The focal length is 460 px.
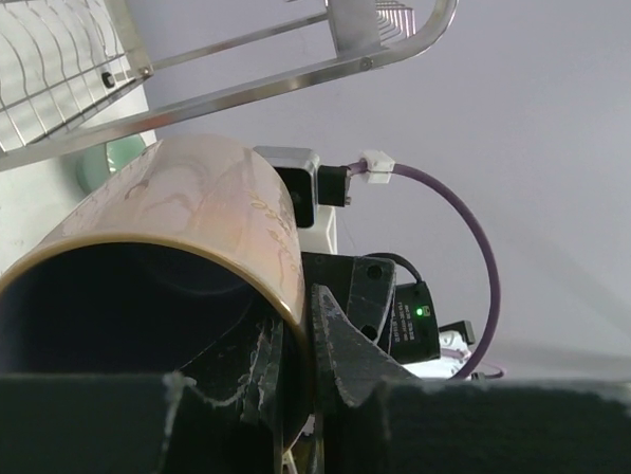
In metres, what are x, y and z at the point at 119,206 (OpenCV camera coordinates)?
(-0.047, -0.007, 0.108)

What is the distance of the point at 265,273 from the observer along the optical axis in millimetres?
103

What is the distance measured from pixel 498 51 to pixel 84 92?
26.73 inches

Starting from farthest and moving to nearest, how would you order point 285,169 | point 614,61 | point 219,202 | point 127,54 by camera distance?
point 614,61 > point 127,54 > point 285,169 > point 219,202

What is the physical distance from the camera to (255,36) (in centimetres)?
64.4

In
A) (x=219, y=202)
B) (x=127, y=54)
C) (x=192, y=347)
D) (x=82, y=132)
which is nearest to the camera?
(x=219, y=202)

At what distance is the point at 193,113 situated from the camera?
1.067 feet

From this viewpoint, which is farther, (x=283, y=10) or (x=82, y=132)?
(x=283, y=10)

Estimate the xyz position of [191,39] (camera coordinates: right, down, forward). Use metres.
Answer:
(-0.227, -0.361, 0.830)

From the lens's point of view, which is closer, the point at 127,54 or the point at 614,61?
the point at 127,54

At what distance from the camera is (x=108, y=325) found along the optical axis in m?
0.153

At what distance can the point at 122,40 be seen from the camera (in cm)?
61.9

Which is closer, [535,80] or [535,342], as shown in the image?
[535,80]

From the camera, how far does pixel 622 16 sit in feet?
2.604

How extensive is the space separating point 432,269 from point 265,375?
86.8 centimetres

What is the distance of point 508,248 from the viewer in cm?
89.5

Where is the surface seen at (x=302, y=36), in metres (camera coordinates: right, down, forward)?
(-0.024, -0.361, 0.825)

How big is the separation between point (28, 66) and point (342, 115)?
514mm

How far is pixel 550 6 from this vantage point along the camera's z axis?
79.2cm

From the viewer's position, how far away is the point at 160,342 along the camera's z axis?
16.4 centimetres

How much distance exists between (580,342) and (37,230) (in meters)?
0.978

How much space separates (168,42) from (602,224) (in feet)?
2.901

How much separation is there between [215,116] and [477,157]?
49.5cm
